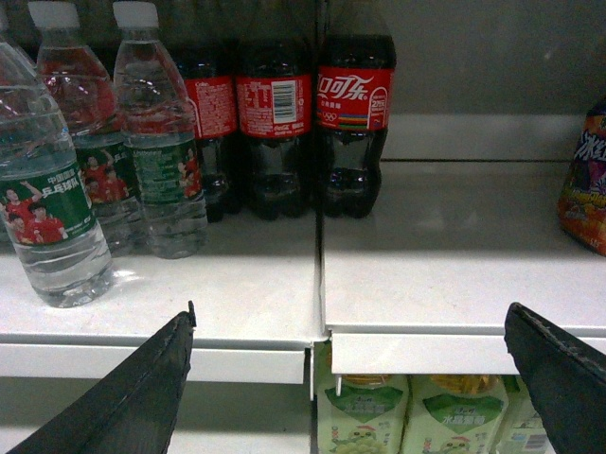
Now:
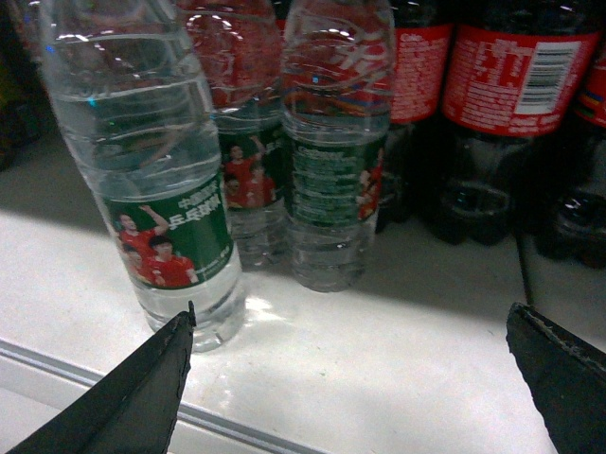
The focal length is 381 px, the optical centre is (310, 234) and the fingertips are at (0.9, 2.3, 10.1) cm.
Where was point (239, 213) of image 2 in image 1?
[101, 206]
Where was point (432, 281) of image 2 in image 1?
[254, 242]
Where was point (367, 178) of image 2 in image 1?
[184, 167]
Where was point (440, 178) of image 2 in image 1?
[252, 174]
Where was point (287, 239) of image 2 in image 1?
[144, 228]
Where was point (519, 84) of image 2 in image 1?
[270, 106]
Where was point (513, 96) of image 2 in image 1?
[269, 112]
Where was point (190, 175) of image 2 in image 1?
[53, 162]
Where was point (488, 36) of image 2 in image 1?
[246, 80]
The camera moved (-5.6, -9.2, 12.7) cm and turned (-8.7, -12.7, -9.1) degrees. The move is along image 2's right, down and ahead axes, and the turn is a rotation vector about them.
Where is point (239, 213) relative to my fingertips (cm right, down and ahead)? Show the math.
Match in image 1: (101, 206)
Lens distortion: small
Corrected for the turn = (101, 206) rotated by (8.7, 12.7, 9.1) degrees = (207, 127)
Disparity in y = 127 - 213 = -86 px
Pixels from centre = 127 - 234 = -107 px
Depth = (focal length * move down - pixels from centre * move ahead) / disparity = (381 * (-9.2) - (-107) * 12.7) / (-86) = (-3505.2 - (-1358.9)) / (-86) = -2146.3 / (-86) = 25.0 cm
Right of the camera = (x - centre x) * depth / focal length = (239 - 310) * 25.0 / 381 = -4.7 cm
Down from the camera = (y - centre y) * depth / focal length = (213 - 234) * 25.0 / 381 = -1.4 cm
Offset = (right, down, depth) - fingertips = (-4.7, -1.4, 25.0) - (0.9, 2.3, 10.1) = (-5.6, -3.7, 14.9) cm
Would closing now pinch that exact spot? no
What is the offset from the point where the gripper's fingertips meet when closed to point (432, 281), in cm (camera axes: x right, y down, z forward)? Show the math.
Match in image 1: (254, 242)
Lens distortion: small
Corrected for the turn = (254, 242) rotated by (8.7, 12.7, 9.1) degrees = (343, 182)
Disparity in y = 182 - 281 = -99 px
Pixels from centre = 182 - 234 = -52 px
Depth = (focal length * move down - pixels from centre * move ahead) / disparity = (381 * (-9.2) - (-52) * 12.7) / (-99) = (-3505.2 - (-660.4)) / (-99) = -2844.8 / (-99) = 28.7 cm
Right of the camera = (x - centre x) * depth / focal length = (432 - 310) * 28.7 / 381 = 9.2 cm
Down from the camera = (y - centre y) * depth / focal length = (281 - 234) * 28.7 / 381 = 3.5 cm
Offset = (right, down, depth) - fingertips = (9.2, 3.5, 28.7) - (0.9, 2.3, 10.1) = (8.3, 1.2, 18.6) cm
Would closing now pinch that exact spot? no
